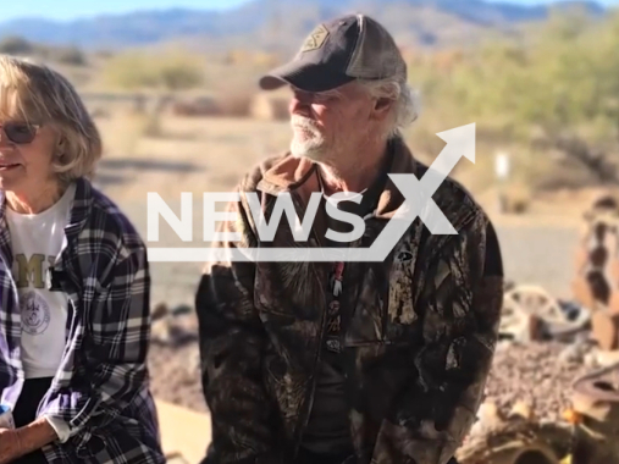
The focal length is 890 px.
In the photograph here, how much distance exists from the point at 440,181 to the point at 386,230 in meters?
0.18

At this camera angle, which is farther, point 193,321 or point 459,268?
point 193,321

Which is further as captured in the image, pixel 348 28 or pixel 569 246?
pixel 569 246

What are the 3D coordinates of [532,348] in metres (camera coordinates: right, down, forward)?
(1.21, 0.63, 4.84)

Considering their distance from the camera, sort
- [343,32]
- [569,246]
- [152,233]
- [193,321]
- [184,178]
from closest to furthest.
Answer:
[343,32] → [152,233] → [193,321] → [569,246] → [184,178]

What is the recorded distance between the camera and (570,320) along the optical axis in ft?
18.4

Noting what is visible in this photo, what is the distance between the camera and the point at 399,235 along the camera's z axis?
2082 millimetres

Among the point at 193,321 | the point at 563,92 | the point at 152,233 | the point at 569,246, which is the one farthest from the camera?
the point at 563,92

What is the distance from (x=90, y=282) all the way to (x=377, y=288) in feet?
2.23

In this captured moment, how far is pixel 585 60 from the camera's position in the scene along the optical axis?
51.3 ft

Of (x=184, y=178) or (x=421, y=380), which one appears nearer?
(x=421, y=380)

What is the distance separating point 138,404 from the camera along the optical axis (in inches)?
88.3

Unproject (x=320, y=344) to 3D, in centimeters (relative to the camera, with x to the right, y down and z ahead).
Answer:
(3, 27, 213)

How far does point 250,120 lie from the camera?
33002 mm

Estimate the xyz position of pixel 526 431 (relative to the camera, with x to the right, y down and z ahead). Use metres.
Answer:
(0.62, 0.57, 2.58)

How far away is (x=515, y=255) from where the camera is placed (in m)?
10.0

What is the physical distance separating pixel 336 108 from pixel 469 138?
58cm

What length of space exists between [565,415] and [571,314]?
3.21m

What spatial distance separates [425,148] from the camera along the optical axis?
1814cm

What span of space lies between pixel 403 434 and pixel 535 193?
1514 cm

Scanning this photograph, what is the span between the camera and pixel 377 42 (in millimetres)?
2073

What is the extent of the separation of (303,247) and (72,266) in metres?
0.55

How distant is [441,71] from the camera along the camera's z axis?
22.2 metres
